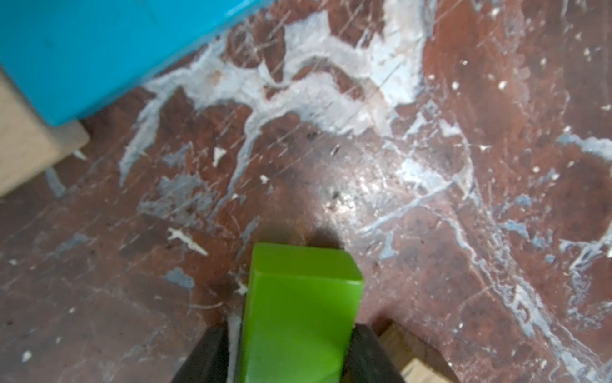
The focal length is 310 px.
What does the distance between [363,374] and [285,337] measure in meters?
0.021

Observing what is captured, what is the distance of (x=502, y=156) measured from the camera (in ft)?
0.320

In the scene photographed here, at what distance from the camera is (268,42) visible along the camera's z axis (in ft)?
0.238

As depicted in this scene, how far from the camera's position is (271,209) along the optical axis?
0.088 m

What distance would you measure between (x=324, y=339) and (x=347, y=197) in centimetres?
3.7

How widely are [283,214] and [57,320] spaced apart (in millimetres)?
71

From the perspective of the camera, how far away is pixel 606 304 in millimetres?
130

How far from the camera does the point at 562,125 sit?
0.321 ft

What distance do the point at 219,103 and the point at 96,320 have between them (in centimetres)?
7.0

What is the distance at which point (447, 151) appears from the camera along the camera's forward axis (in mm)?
93

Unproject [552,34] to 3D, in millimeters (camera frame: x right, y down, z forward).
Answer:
(69, -41, 87)

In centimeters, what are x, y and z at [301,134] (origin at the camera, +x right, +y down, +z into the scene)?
(-0.2, -1.5, 8.2)

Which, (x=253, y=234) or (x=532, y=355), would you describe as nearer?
(x=253, y=234)

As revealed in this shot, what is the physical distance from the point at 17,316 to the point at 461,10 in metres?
0.144

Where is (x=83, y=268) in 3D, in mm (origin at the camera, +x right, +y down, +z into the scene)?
(-62, 20, 83)

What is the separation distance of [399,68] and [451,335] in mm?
93

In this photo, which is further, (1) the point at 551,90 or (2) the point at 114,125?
(1) the point at 551,90

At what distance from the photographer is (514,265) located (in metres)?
0.114

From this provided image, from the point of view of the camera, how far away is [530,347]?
0.130 meters

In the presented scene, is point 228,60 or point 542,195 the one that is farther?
point 542,195

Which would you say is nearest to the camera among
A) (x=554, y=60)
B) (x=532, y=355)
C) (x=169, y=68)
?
(x=169, y=68)

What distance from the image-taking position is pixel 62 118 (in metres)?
0.057

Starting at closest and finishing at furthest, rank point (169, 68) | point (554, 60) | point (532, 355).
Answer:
point (169, 68)
point (554, 60)
point (532, 355)
